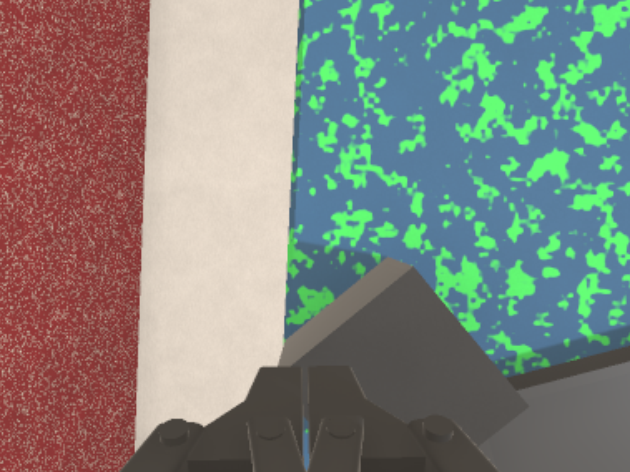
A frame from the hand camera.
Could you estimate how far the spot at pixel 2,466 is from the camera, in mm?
The spot at pixel 2,466 sits about 553 millimeters away.
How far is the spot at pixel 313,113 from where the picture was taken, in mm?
156 millimeters from the camera.
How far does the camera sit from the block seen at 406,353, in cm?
The camera is 11.5 centimeters from the block seen at 406,353.
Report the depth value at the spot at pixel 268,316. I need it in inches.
38.6 inches, roughly.
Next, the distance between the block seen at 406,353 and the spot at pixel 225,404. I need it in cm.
approx 94.4 centimeters
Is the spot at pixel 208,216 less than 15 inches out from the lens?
No
